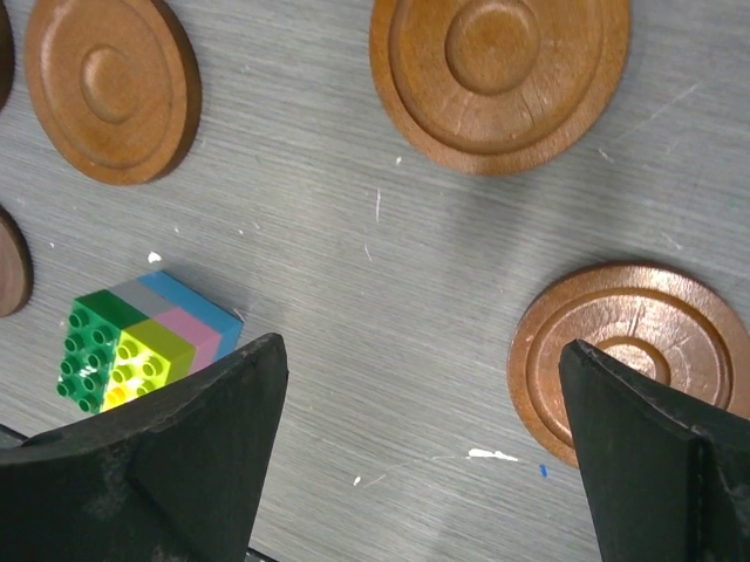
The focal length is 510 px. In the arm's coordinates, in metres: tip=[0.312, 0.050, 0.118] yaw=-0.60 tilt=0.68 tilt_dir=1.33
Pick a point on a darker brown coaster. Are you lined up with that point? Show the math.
Darker brown coaster: at (498, 69)
Spot straight below the gripper: (484, 272)
Offset right in the image ≈ 0.005 m
Offset up in the image ≈ 0.092 m
Image right, in the arm's axes = (cos(yaw), sin(yaw)) = (cos(-0.60), sin(-0.60)) = (0.825, -0.565)
Image up, in the arm's axes = (-sin(yaw), cos(yaw)) = (0.565, 0.825)
Move = offset right × image right + offset up × image up = 0.005 × (0.825, -0.565) + 0.092 × (0.565, 0.825) = (0.056, 0.073) m
Goal = tip + move = (0.312, 0.050) + (0.056, 0.073) = (0.368, 0.123) m
Distance to move = √(0.056² + 0.073²) = 0.092 m
Lined up (within 0.02 m)? 0.092 ≥ 0.02, so no
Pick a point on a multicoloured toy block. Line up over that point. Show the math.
Multicoloured toy block: at (150, 333)
Spot straight below the gripper: (484, 272)
Offset right in the image ≈ -0.167 m
Offset up in the image ≈ -0.033 m
Image right, in the arm's axes = (cos(yaw), sin(yaw)) = (cos(-0.60), sin(-0.60)) = (0.825, -0.565)
Image up, in the arm's axes = (-sin(yaw), cos(yaw)) = (0.565, 0.825)
Move = offset right × image right + offset up × image up = -0.167 × (0.825, -0.565) + (-0.033) × (0.565, 0.825) = (-0.156, 0.067) m
Goal = tip + move = (0.312, 0.050) + (-0.156, 0.067) = (0.156, 0.117) m
Distance to move = √((-0.156)² + 0.067²) = 0.170 m
Lined up already (within 0.02 m)? 0.170 ≥ 0.02, so no
